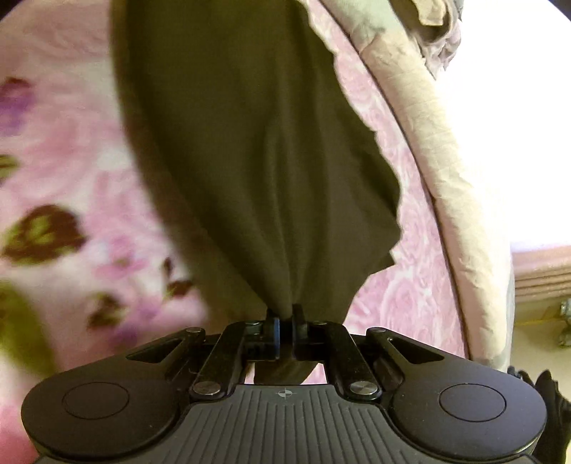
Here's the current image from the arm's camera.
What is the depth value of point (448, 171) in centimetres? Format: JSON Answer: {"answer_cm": 44.7}
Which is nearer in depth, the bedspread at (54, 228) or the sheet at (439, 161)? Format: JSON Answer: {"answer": "bedspread"}
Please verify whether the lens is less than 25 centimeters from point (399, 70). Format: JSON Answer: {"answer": false}
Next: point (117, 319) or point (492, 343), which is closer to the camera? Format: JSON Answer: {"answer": "point (117, 319)"}
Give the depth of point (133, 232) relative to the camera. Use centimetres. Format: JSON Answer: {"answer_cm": 16.3}
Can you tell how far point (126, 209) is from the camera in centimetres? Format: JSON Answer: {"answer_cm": 16.2}
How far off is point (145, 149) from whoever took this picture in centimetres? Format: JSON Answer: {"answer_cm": 17.2}
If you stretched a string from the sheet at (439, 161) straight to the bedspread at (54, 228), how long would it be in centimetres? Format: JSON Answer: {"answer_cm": 57.5}
